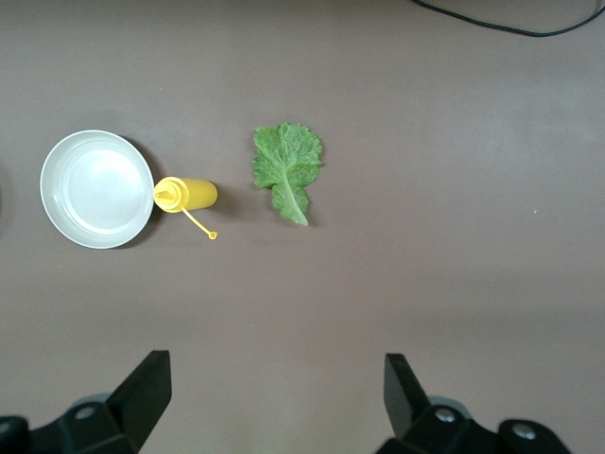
[request] What's the 3D distance the spot at (399, 322) to the spot at (394, 237)? Give it in centimeters.
[reply] 14.7
[request] How far from the spot at (35, 303) is the spot at (555, 248)? Give it in centimeters.
[reply] 92.1
[request] From where this photo was taken, how far away is the spot at (211, 426)? Give it in centimeters.
[reply] 67.5
[request] In this picture, how far from the camera is the spot at (35, 303)? Give it in centimeters.
[reply] 66.8
[request] Report the depth value at the spot at (19, 48). Give it in centimeters.
[reply] 61.8
